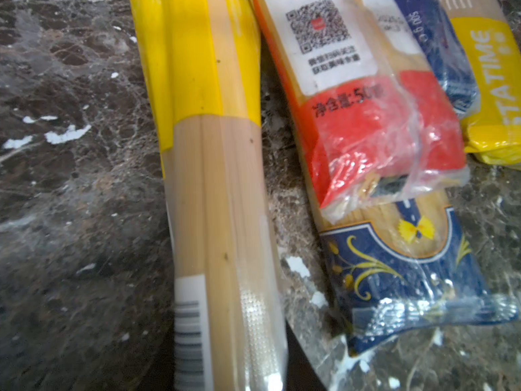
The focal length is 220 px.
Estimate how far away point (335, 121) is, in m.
0.097
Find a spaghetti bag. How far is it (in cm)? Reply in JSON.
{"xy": [377, 121], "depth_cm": 9.5}
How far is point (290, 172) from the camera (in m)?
0.144
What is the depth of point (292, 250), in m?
0.130
